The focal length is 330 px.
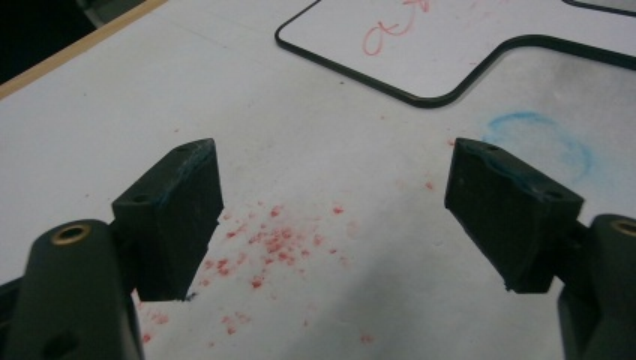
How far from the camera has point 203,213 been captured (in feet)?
0.318

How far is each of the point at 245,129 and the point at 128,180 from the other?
0.263ft

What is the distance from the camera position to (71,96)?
28.4 cm

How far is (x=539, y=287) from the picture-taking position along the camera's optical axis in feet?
0.256

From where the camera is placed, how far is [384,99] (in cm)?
19.7

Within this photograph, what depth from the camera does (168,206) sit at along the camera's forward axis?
0.077m

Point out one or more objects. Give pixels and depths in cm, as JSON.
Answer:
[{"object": "table", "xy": [333, 218], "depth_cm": 15.7}]

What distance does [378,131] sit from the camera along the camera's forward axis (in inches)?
7.24

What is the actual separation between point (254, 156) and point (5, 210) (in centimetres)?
17.3

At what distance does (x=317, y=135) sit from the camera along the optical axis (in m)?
0.192

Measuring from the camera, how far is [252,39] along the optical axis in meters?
0.273

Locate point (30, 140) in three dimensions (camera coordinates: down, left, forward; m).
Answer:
(-0.032, 0.229, 0.257)

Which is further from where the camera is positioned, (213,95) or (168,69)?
(168,69)

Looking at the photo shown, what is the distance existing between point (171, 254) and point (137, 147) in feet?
0.571

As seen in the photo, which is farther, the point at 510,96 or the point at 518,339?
the point at 510,96

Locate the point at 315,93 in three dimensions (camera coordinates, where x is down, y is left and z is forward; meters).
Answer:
(-0.057, 0.002, 0.214)

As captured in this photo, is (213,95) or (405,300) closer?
(405,300)

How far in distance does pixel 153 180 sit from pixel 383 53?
18.2 centimetres
